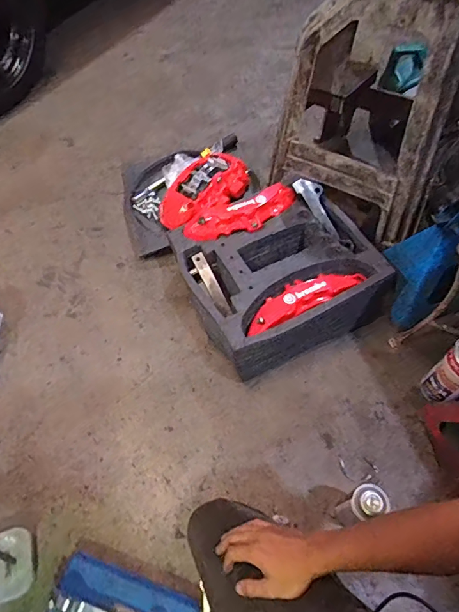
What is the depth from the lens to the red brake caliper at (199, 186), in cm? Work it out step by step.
Edge pixels: (159, 209), (247, 166)
Real size across the line of sight ≈ 28.7 cm
Size in pixels = √((247 - 159)² + (209 - 166)²) = 98 px
Focal length ≈ 420 px
Depth = focal length × real size / size in pixels = 420 × 28.7 / 98 = 123.0 cm
